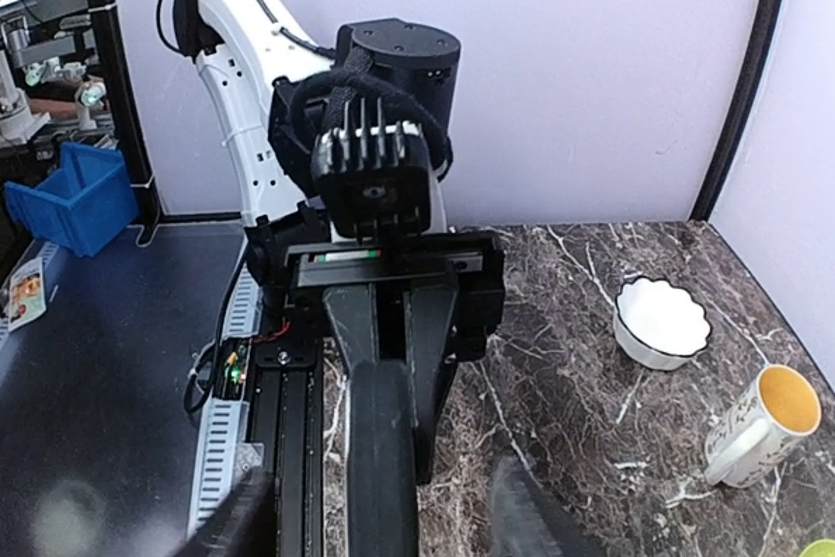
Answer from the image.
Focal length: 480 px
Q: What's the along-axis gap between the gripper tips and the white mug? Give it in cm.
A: around 16 centimetres
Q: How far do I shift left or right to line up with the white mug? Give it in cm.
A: 36 centimetres right
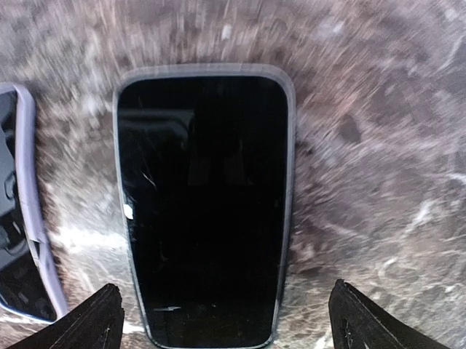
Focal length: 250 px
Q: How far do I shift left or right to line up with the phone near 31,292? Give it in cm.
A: 12 centimetres left
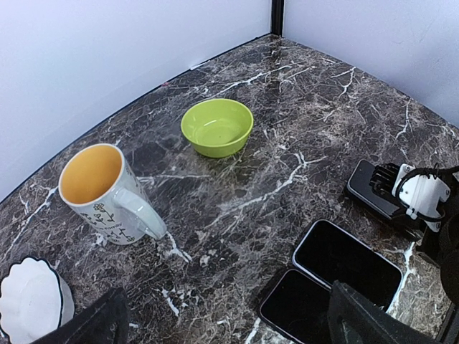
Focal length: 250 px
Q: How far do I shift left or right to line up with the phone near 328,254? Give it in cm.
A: 13 centimetres right
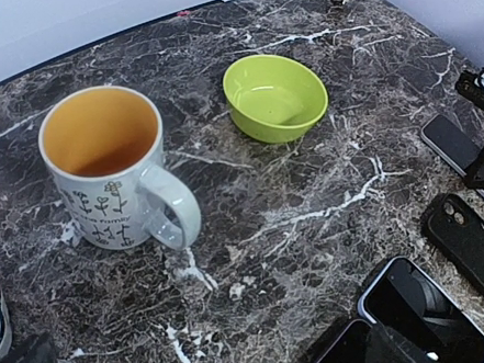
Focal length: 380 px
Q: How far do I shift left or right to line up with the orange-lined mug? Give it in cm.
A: 9 centimetres left
